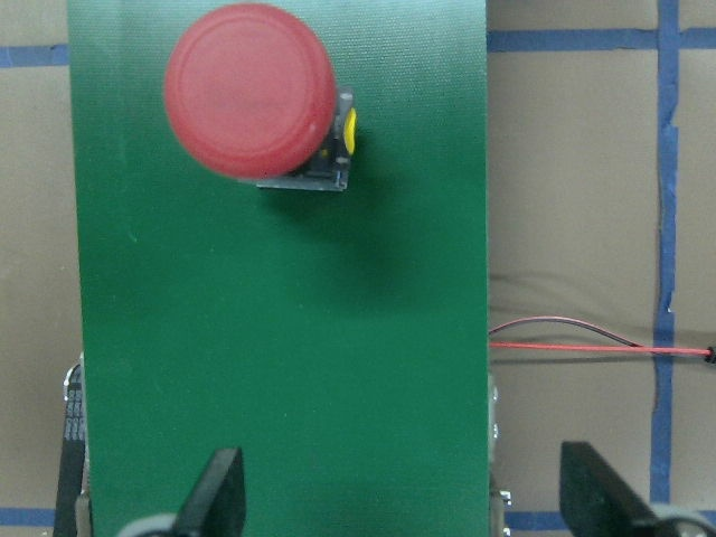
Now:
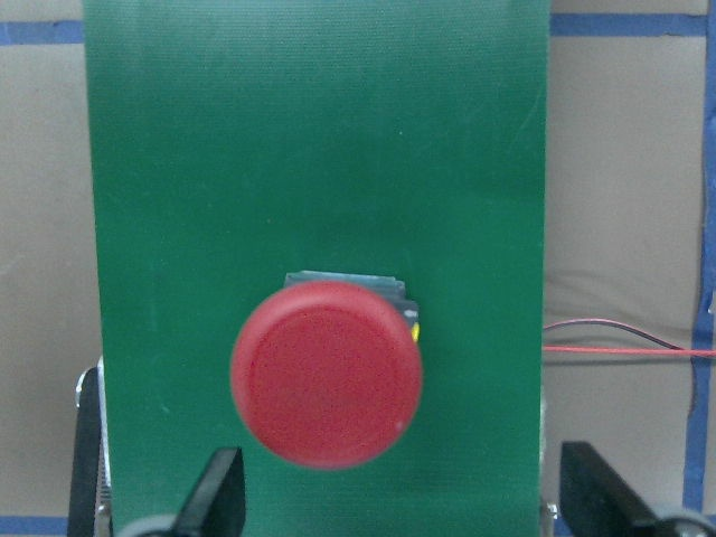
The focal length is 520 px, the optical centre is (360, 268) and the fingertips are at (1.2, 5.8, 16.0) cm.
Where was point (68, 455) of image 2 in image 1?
[58, 449]
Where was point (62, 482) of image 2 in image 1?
[53, 475]
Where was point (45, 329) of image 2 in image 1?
[39, 329]
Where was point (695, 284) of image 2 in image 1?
[654, 285]
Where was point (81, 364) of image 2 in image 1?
[71, 361]
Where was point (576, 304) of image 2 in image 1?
[537, 303]
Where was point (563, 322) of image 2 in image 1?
[523, 319]
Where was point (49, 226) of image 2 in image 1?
[45, 233]
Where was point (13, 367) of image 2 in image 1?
[10, 367]
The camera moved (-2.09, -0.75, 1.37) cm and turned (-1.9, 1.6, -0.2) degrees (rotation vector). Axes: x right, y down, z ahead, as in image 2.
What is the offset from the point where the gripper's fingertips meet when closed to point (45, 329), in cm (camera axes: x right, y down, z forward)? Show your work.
In image 1: (39, 329)
Lens distortion: small
Without the rotation = (39, 329) rotated by (1.9, -1.6, 0.2) degrees = (20, 311)
Disparity in x = 20 - 45 = -25 px
Pixels from centre = 20 - 360 = -340 px
Depth = (focal length * move right - pixels from centre * move ahead) / disparity = (520 * (-2.09) - (-340) * 1.37) / (-25) = (-1086.8 - (-465.8)) / (-25) = -621 / (-25) = 24.8 cm
Right of the camera = (x - centre x) * depth / focal length = (45 - 360) * 24.8 / 520 = -15.0 cm
Down from the camera = (y - centre y) * depth / focal length = (329 - 268) * 24.8 / 520 = 2.9 cm
Offset = (right, down, depth) - fingertips = (-15.0, 2.9, 24.8) - (1.2, 5.8, 16.0) = (-16.2, -2.9, 8.8) cm
Between the fingers? no
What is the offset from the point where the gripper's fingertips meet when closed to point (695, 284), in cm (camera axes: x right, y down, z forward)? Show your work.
In image 1: (654, 285)
Lens distortion: small
Without the rotation = (654, 285) rotated by (1.9, -1.6, 0.2) degrees = (635, 269)
Disparity in x = 635 - 695 = -60 px
Pixels from centre = 635 - 360 = 275 px
Depth = (focal length * move right - pixels from centre * move ahead) / disparity = (520 * (-2.09) - 275 * 1.37) / (-60) = (-1086.8 - 376.75) / (-60) = -1463.55 / (-60) = 24.4 cm
Right of the camera = (x - centre x) * depth / focal length = (695 - 360) * 24.4 / 520 = 15.7 cm
Down from the camera = (y - centre y) * depth / focal length = (284 - 268) * 24.4 / 520 = 0.8 cm
Offset = (right, down, depth) - fingertips = (15.7, 0.8, 24.4) - (1.2, 5.8, 16.0) = (14.5, -5.0, 8.4) cm
Between the fingers? no
